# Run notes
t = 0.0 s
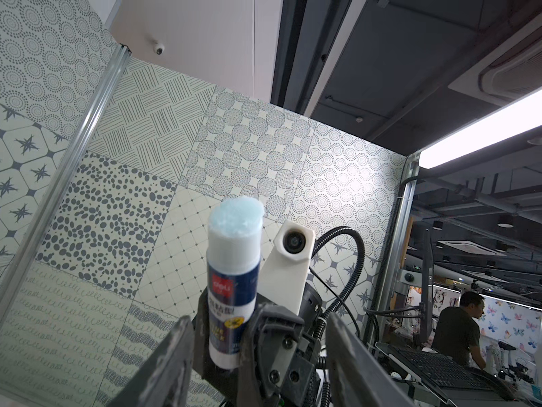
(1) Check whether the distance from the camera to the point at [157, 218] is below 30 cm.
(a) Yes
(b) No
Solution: b
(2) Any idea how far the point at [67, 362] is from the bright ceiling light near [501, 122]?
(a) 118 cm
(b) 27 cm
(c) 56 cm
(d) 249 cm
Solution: a
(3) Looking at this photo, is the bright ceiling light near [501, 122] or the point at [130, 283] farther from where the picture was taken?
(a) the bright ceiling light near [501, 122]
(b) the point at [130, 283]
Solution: b
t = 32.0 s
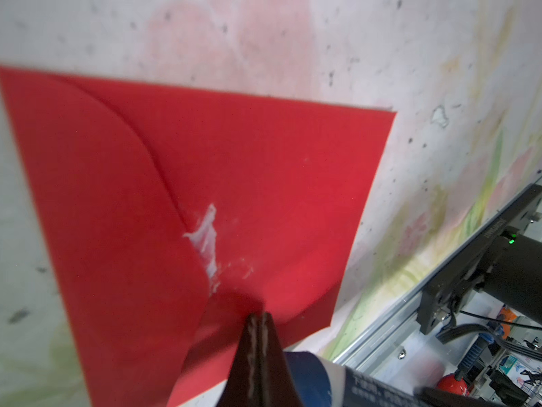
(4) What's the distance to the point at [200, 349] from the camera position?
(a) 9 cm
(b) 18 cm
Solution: a
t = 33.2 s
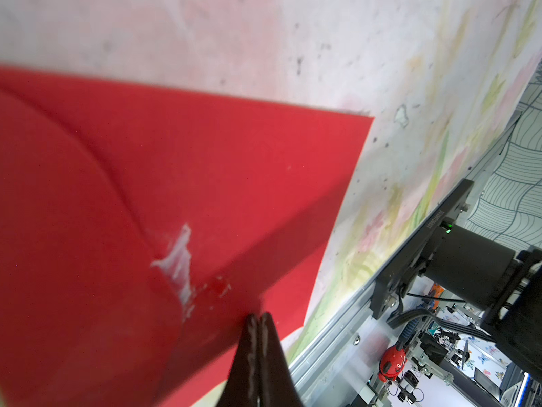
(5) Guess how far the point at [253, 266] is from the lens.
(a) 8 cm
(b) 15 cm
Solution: a
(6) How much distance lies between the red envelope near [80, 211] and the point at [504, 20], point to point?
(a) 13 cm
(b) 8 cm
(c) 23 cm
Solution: c
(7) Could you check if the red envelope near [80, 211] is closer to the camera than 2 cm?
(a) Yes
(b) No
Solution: b
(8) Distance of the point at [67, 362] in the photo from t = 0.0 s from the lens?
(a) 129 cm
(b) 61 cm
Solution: b
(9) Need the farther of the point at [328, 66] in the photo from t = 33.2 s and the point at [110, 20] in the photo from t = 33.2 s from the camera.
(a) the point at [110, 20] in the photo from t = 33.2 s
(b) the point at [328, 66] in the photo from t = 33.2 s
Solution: b
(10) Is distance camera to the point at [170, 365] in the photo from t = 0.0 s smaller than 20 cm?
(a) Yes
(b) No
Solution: a
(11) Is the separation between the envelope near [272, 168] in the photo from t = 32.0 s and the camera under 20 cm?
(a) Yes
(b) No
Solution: a
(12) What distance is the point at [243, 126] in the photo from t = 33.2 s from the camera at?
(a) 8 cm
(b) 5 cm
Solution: b
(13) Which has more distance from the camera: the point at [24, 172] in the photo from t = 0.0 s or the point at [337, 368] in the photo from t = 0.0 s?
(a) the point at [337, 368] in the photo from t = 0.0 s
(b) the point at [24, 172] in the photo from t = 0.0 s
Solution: b
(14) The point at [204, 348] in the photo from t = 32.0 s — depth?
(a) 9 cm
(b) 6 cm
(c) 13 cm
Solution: a
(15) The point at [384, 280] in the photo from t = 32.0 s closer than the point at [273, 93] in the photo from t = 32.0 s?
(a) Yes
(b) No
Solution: b
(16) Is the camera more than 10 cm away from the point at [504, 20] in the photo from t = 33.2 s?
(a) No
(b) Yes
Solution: b
